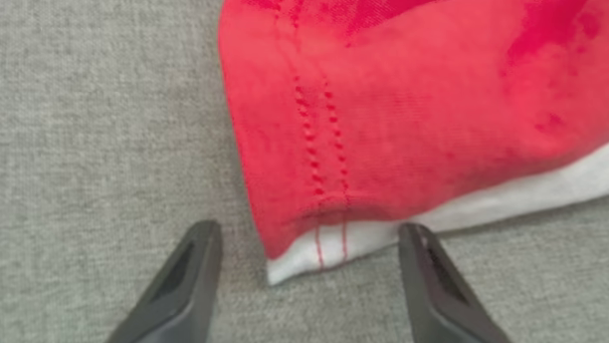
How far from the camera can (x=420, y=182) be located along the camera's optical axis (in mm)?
98

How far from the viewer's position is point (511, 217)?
12.5 cm

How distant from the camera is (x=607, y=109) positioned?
0.10 metres

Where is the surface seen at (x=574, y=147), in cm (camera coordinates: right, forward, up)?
(5.6, 10.2, 0.5)

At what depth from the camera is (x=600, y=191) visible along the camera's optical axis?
12.1cm

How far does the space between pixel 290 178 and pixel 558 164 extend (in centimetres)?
5.9

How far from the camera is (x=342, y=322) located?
101mm

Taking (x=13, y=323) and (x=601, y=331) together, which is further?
(x=601, y=331)

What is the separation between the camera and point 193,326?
3.22 inches

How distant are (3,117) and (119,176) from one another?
0.03 m

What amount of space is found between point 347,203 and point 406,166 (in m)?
0.01

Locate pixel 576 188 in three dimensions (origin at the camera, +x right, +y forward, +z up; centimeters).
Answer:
(6.5, 11.7, -0.4)

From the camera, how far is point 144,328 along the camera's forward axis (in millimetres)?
74

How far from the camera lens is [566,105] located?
0.10 metres

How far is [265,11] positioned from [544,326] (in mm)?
100

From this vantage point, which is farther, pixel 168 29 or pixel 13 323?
pixel 168 29

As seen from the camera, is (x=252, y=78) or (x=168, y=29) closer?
(x=252, y=78)

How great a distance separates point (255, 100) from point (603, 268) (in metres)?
0.10

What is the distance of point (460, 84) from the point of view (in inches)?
3.92

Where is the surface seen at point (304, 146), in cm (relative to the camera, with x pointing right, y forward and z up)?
(0.0, 9.4, 0.5)

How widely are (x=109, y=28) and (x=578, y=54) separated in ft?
0.36
